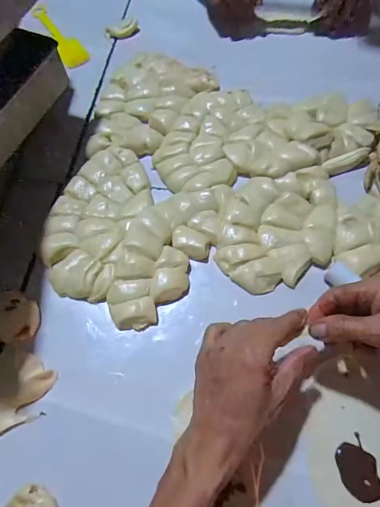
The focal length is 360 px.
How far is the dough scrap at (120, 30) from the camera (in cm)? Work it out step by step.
Edge pixels: (106, 35), (138, 24)
Actual span: about 6.2 cm
Span in the image = sqrt((138 - 106)^2 + (35 - 24)^2) = 34 px
Depth = focal length * actual span / span in the image = 360 * 6.2 / 34 = 65.6 cm
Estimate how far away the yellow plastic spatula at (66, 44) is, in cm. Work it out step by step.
Edge pixels: (42, 6), (80, 66)
Actual span: about 12.8 cm
Span in the image = sqrt((80 - 42)^2 + (66 - 6)^2) = 71 px
Depth = focal length * actual span / span in the image = 360 * 12.8 / 71 = 64.9 cm
